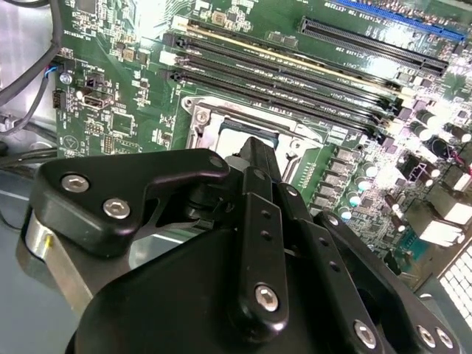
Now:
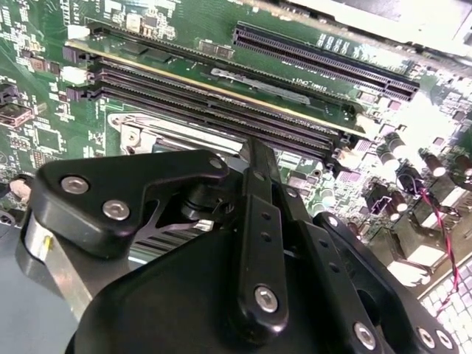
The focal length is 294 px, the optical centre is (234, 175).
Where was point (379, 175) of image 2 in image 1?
[413, 147]
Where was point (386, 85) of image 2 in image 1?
[422, 63]
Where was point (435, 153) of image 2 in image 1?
[460, 125]
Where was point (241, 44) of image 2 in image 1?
[308, 32]
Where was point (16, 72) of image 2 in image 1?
[107, 62]
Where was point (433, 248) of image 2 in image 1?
[467, 206]
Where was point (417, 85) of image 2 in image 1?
[446, 63]
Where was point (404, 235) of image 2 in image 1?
[438, 199]
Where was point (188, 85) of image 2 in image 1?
[257, 70]
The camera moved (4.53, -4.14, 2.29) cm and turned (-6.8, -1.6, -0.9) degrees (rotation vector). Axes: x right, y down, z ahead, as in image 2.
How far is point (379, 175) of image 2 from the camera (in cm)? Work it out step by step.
In image 1: (413, 147)
Lens distortion: small
Without the rotation = (413, 147) rotated by (6.8, 1.6, 0.9) degrees = (429, 113)
Disparity in y = 113 − 175 = -62 px
Pixels from centre = 113 − 175 = -62 px
Depth = (focal length × move down − pixels from centre × move ahead) ÷ disparity = (294 × (-4.14) − (-62) × 2.29) ÷ (-62) = (-1217.16 − (-141.98)) ÷ (-62) = -1075.18 ÷ (-62) = 17.3 cm
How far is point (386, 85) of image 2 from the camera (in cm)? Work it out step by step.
In image 1: (422, 63)
Lens distortion: small
Without the rotation = (422, 63) rotated by (6.8, 1.6, 0.9) degrees = (447, 22)
Disparity in y = 22 − 85 = -63 px
Pixels from centre = 22 − 175 = -153 px
Depth = (focal length × move down − pixels from centre × move ahead) ÷ disparity = (294 × (-4.14) − (-153) × 2.29) ÷ (-63) = (-1217.16 − (-350.37)) ÷ (-63) = -866.79 ÷ (-63) = 13.8 cm
